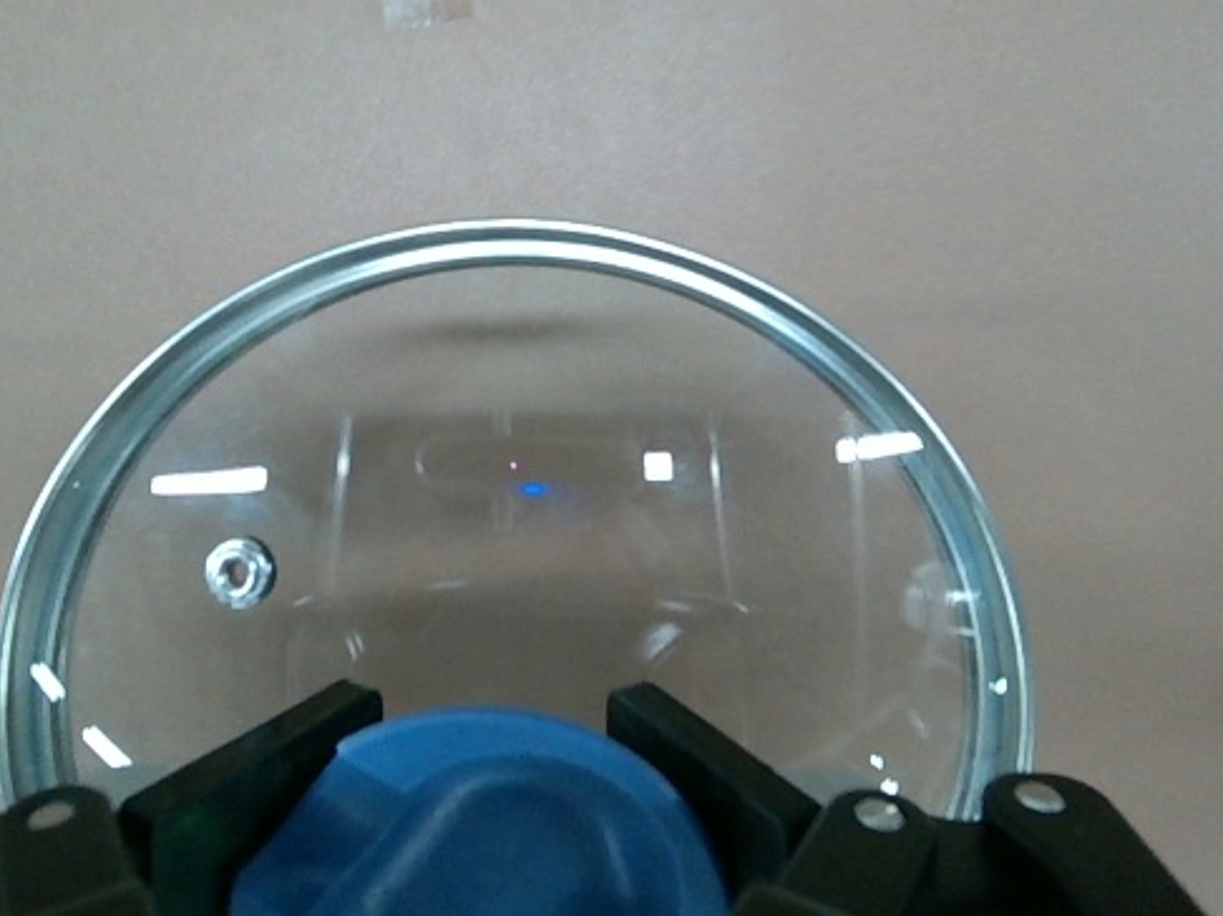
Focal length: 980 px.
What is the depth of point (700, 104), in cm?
26.4
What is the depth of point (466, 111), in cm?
26.1
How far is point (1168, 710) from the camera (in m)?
0.280
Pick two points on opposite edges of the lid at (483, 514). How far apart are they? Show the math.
Actual size ≈ 17.8 cm
Opposite edges: (36, 508), (989, 521)
Size in pixels = √((989 − 36)² + (521 − 508)²) = 953 px
